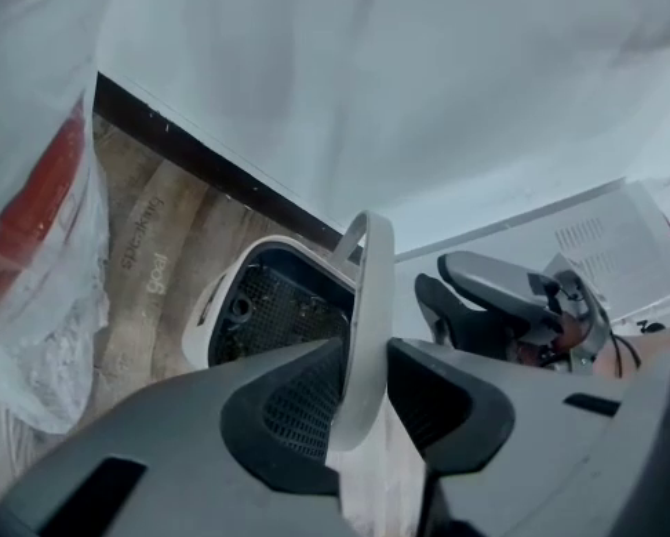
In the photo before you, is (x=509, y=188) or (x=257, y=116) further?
(x=509, y=188)

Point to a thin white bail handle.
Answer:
[366,304]

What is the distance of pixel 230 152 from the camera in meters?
0.295

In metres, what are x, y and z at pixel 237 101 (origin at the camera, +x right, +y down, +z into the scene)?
(-0.138, -0.219, 0.218)

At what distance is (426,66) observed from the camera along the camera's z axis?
0.160 m

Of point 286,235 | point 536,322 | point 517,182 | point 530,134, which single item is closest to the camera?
point 536,322

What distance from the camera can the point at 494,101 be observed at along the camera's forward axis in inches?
6.90

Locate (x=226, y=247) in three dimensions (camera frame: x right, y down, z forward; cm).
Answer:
(-20.0, -3.5, 36.6)

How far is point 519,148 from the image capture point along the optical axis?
227 mm

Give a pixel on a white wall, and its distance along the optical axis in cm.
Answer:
(397,57), 15.7 cm

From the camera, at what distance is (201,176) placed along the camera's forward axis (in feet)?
1.081

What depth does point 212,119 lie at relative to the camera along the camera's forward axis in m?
0.241

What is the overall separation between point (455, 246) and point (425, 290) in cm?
43.5

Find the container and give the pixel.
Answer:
(258, 304)

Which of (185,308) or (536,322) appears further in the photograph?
(185,308)

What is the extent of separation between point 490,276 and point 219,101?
364mm

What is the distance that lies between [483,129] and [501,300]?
0.274m

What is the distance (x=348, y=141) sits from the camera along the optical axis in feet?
0.896

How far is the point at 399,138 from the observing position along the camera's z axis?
0.850 ft

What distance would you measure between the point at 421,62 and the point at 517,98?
14.9cm

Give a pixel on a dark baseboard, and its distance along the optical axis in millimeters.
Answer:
(218, 173), 326 millimeters
